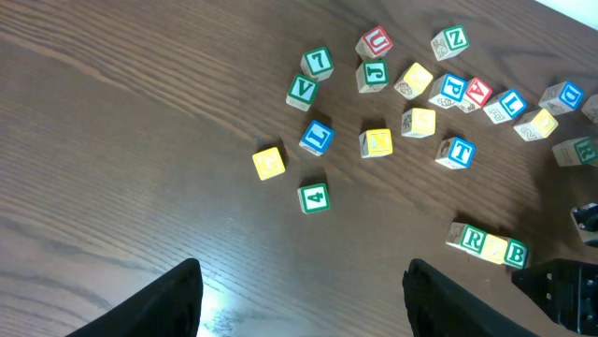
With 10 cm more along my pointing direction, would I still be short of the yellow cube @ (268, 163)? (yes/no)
Yes
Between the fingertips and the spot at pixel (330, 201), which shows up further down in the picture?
The fingertips
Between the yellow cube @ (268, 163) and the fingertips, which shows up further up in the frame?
The yellow cube @ (268, 163)
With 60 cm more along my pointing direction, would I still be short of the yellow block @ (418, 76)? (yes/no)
No
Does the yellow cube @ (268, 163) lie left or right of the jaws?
left
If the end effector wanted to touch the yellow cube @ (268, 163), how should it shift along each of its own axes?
Left: 3.7 cm, down: 7.4 cm and forward: 24.3 cm
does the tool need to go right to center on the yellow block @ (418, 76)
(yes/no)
Yes
